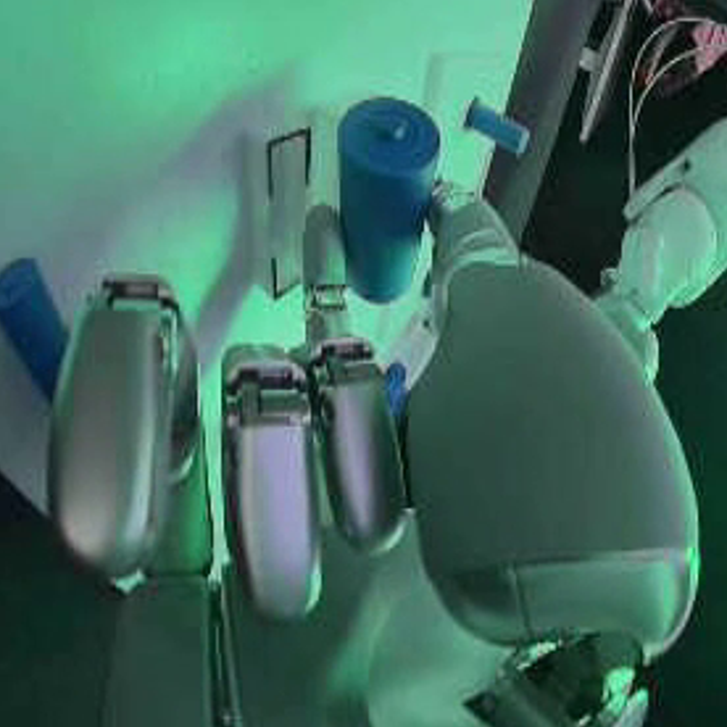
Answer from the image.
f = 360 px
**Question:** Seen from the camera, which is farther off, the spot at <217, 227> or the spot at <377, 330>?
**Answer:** the spot at <377, 330>

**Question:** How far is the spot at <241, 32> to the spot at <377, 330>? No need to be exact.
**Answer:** approximately 8 inches

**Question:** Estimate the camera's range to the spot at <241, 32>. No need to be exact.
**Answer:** approximately 3 inches

